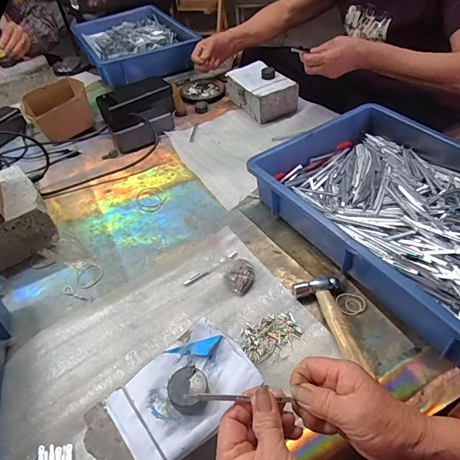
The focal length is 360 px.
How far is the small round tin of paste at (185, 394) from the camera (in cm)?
35.1
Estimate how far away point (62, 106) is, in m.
0.791
